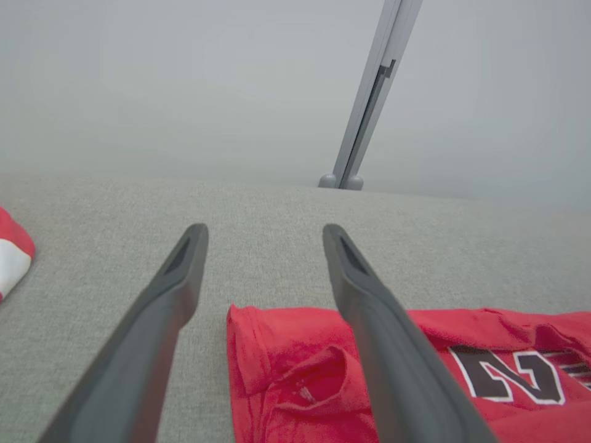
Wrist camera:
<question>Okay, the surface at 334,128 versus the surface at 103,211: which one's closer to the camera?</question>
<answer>The surface at 103,211</answer>
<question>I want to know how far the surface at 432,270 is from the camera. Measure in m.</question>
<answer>0.305 metres</answer>
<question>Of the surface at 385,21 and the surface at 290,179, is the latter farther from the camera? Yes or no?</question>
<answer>Yes</answer>
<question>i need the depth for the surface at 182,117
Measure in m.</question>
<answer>0.583 metres</answer>
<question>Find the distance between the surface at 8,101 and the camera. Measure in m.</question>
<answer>0.509 metres</answer>
